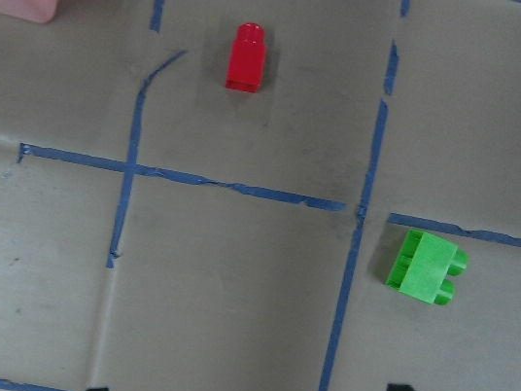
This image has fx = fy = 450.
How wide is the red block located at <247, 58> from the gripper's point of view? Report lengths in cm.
3.0 cm
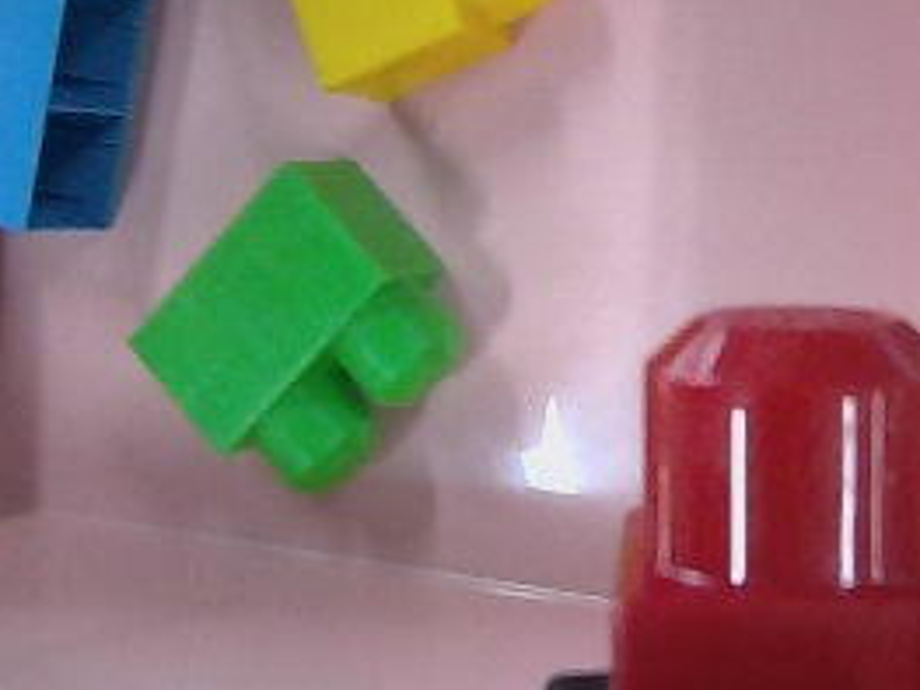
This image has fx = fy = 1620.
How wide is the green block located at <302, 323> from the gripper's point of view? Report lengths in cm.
6.9 cm
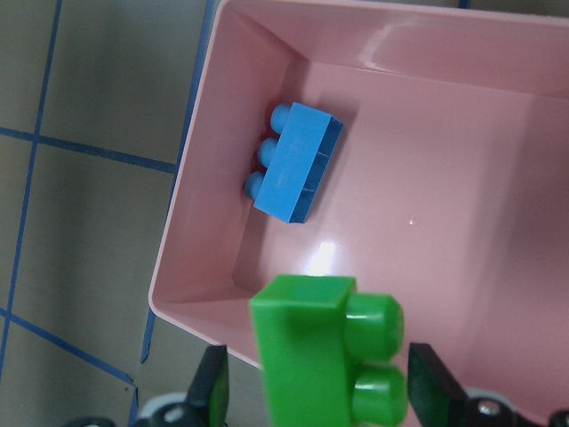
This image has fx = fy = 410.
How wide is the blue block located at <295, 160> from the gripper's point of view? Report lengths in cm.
5.9 cm
